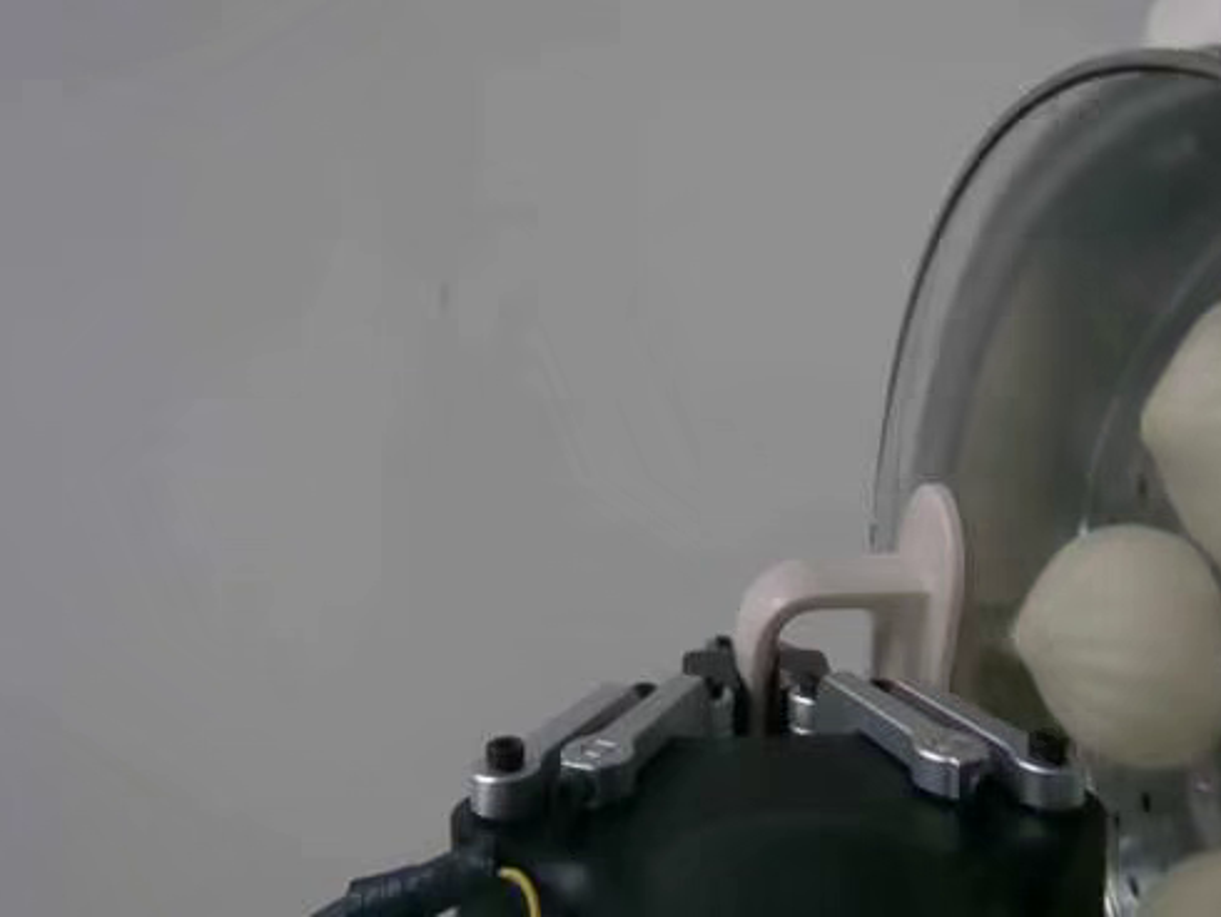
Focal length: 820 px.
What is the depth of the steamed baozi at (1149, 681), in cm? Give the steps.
Physical span: about 7.2 cm
Opposite edges: (1078, 539), (1189, 762)
Apparent span = sqrt((1189 - 1078)^2 + (762 - 539)^2) = 249 px
Depth = focal length * physical span / apparent span = 820 * 7.2 / 249 = 23.7 cm
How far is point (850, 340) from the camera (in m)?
0.491
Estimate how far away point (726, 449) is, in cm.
49.7
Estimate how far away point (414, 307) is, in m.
0.480
